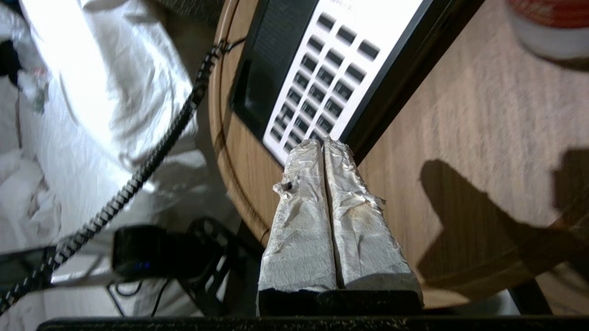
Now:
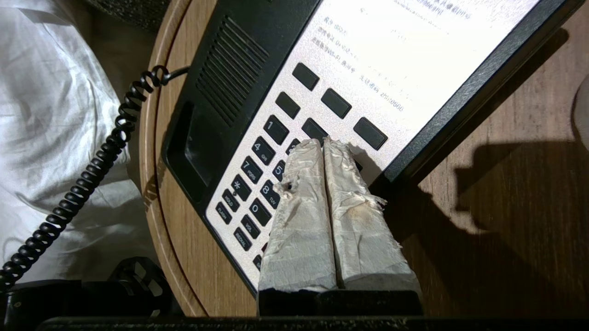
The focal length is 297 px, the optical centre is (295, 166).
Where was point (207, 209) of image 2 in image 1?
[264, 135]
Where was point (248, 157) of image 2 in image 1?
[291, 87]
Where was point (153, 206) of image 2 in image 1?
[222, 154]
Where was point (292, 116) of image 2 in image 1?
[320, 50]
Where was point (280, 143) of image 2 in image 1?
[312, 71]
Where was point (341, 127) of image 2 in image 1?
[351, 50]
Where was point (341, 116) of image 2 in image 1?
[351, 41]
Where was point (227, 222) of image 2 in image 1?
[278, 140]
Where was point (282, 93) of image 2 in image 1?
[312, 35]
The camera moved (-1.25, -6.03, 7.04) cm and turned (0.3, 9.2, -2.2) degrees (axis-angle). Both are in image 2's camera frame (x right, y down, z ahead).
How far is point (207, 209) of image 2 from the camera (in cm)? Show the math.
In image 1: (264, 135)
Lens distortion: small
Without the rotation = (264, 135) rotated by (-0.3, -9.2, 2.2) degrees = (216, 134)
Shift in y = 134 − 209 = -75 px
Pixels from centre = 134 − 166 = -32 px
Depth = (focal length × move down − pixels from centre × move ahead) / shift = (297 × (-6.03) − (-32) × 7.04) / (-75) = (-1790.91 − (-225.28)) / (-75) = -1565.63 / (-75) = 20.9 cm
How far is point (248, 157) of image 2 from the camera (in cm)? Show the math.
In image 1: (291, 87)
Lens distortion: small
Without the rotation = (291, 87) rotated by (-0.3, -9.2, 2.2) degrees = (246, 87)
Shift in y = 87 − 157 = -70 px
Pixels from centre = 87 − 166 = -79 px
Depth = (focal length × move down − pixels from centre × move ahead) / shift = (297 × (-6.03) − (-79) × 7.04) / (-70) = (-1790.91 − (-556.16)) / (-70) = -1234.75 / (-70) = 17.6 cm
